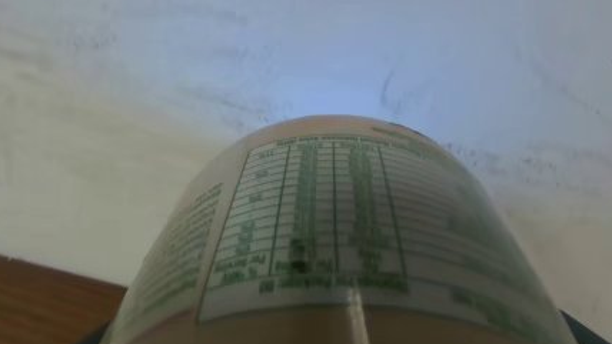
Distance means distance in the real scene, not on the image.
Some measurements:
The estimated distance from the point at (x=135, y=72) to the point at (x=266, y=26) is 6.4 centimetres.
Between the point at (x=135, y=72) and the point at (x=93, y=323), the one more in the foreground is the point at (x=135, y=72).
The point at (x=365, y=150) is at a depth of 8.2 centimetres.
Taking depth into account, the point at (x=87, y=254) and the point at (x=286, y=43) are 17.4 centimetres apart.
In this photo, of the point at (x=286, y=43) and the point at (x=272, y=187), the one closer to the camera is the point at (x=272, y=187).
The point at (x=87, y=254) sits 26.8 centimetres from the camera.
